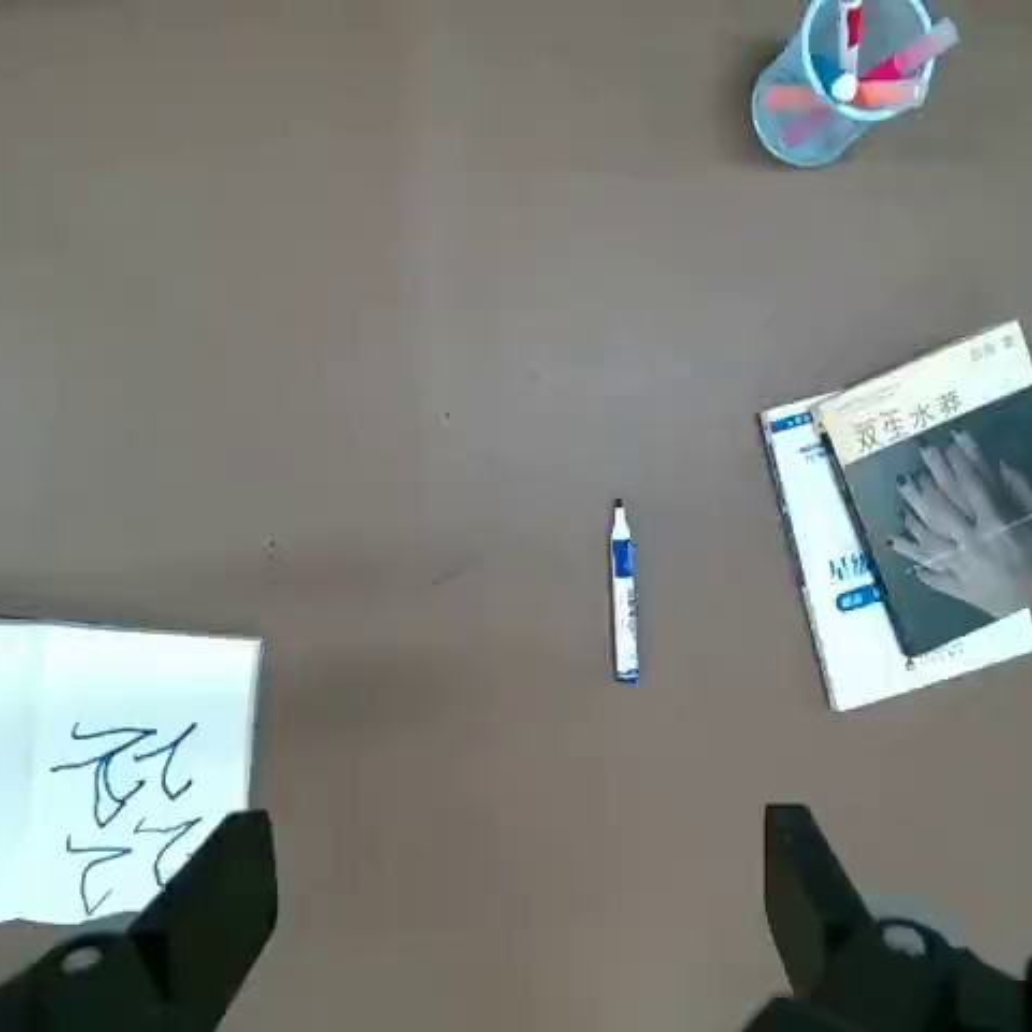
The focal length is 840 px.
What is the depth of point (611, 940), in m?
0.639
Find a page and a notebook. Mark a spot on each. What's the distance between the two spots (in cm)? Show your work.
Page: at (147, 714), depth: about 58.7 cm
Notebook: at (61, 762), depth: about 58.1 cm
Difference in the image plane: about 6.6 cm
Depth difference = 58.7 - 58.1 = 0.6 cm
Distance = sqrt(difference in the image plane^2 + depth difference^2) = sqrt(6.6^2 + 0.6^2) = 6.6 cm
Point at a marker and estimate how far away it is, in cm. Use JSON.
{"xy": [620, 538], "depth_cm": 61.8}
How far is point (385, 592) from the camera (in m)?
0.605
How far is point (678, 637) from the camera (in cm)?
63.1
